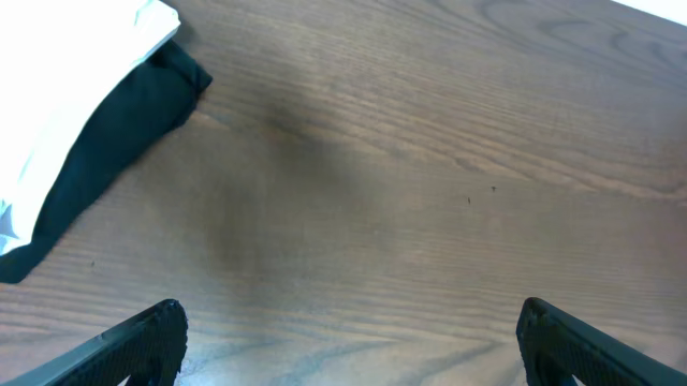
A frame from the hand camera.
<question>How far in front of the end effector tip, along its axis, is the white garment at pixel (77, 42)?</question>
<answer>7.2 inches.</answer>
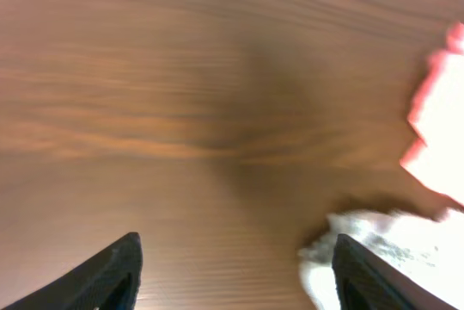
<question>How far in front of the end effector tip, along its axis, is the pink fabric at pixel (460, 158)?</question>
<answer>10.1 inches.</answer>
